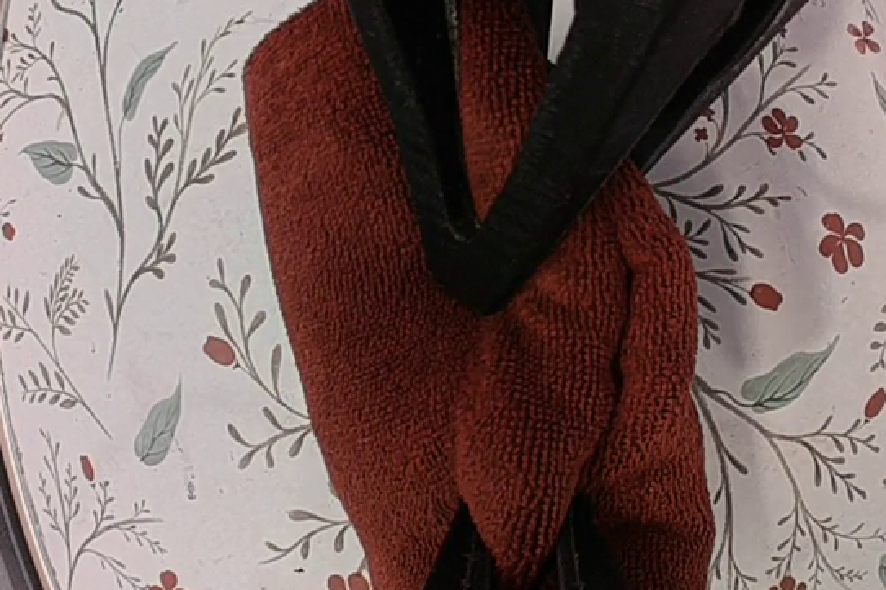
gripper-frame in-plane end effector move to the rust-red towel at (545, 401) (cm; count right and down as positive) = [0, -3]
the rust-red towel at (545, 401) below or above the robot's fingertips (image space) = above
